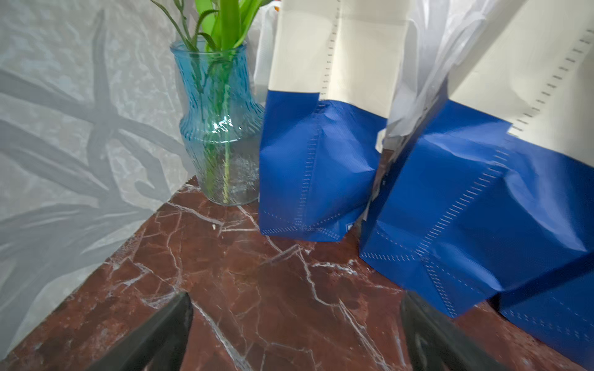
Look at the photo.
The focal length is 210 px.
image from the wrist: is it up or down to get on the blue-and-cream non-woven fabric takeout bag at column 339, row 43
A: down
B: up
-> B: up
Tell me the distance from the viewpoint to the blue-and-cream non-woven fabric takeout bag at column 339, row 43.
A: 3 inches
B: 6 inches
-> B: 6 inches
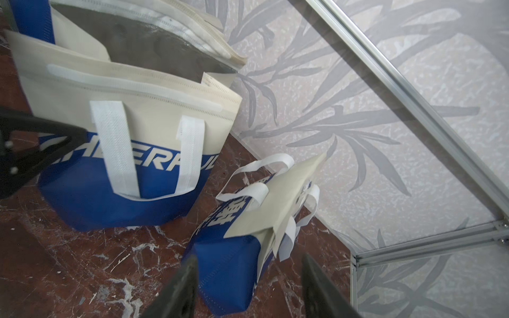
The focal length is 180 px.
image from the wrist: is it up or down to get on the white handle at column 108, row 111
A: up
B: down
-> A: up
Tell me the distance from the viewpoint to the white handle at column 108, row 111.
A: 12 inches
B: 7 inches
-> B: 7 inches
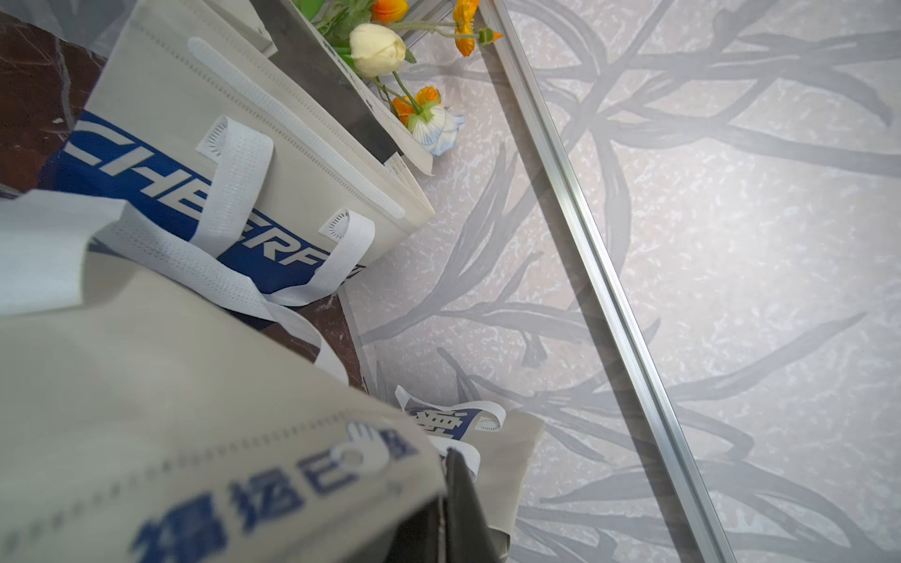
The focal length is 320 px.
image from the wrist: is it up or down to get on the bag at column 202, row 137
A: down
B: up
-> B: up
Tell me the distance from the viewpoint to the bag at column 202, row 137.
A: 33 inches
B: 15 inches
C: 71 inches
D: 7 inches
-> D: 7 inches
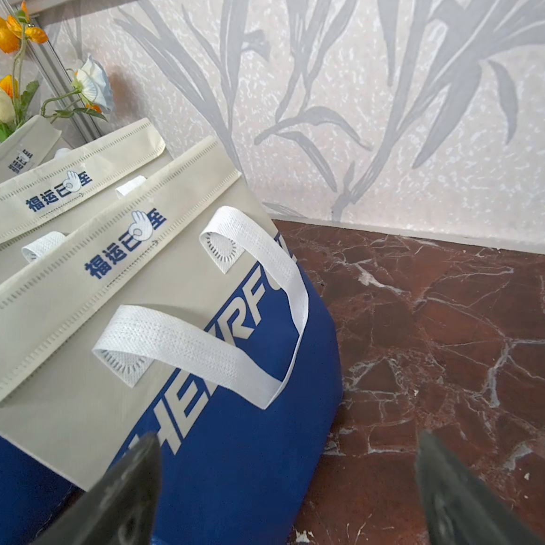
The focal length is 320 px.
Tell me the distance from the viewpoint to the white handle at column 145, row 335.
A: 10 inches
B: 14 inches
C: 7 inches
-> C: 7 inches
